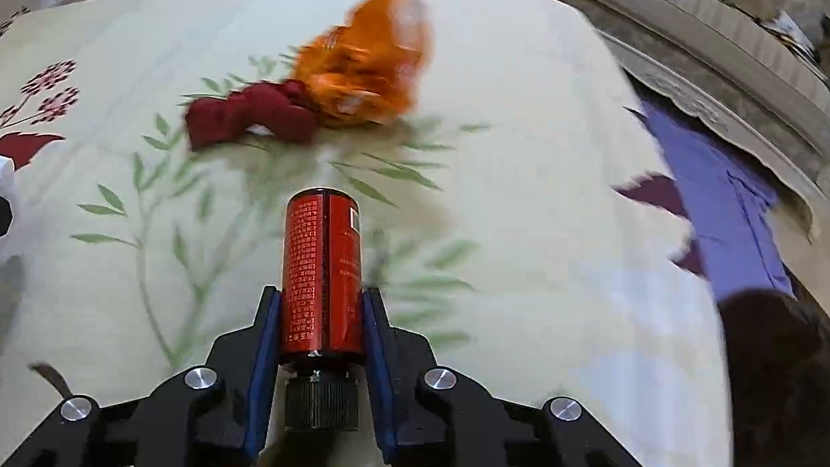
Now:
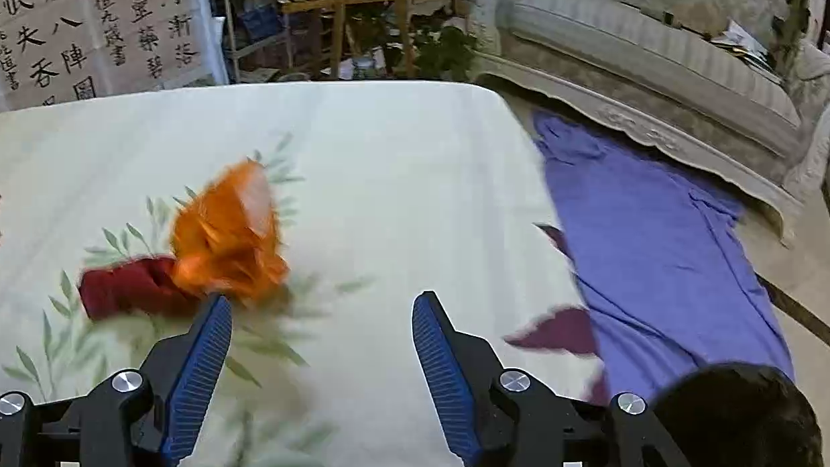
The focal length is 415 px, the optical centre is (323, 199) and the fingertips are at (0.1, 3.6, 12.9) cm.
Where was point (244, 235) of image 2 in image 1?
[393, 49]
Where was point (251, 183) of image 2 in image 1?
[405, 0]
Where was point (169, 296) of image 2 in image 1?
[297, 113]
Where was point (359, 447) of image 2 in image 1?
[498, 266]
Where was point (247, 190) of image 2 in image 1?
[401, 6]
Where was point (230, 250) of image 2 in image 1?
[376, 63]
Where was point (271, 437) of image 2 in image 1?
[408, 254]
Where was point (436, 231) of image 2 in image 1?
[543, 98]
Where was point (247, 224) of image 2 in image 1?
[394, 41]
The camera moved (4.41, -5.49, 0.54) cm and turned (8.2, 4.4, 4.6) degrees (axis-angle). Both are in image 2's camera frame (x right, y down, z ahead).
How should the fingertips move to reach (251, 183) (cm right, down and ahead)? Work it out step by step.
Same point in image 1: (405, 0)
Lens distortion: too large to triangulate
Depth by eye ≈ 16.1 cm
Right of the camera = (x - centre x) * depth / focal length = (251 - 323) * 16.1 / 415 = -2.8 cm
Down from the camera = (y - centre y) * depth / focal length = (183 - 199) * 16.1 / 415 = -0.6 cm
Offset = (right, down, depth) - fingertips = (-2.8, -0.6, 16.1) - (0.1, 3.6, 12.9) = (-2.9, -4.2, 3.2) cm
Between the fingers? no
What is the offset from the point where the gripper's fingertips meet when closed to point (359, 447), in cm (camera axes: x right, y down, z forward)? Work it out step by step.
Same point in image 1: (498, 266)
Lens distortion: too large to triangulate
Depth by eye ≈ 13.9 cm
Right of the camera ≈ 1.4 cm
Down from the camera ≈ 9.6 cm
Offset = (right, down, depth) - fingertips = (1.4, 9.6, 13.9) - (0.1, 3.6, 12.9) = (1.3, 6.0, 1.0) cm
Between the fingers? no
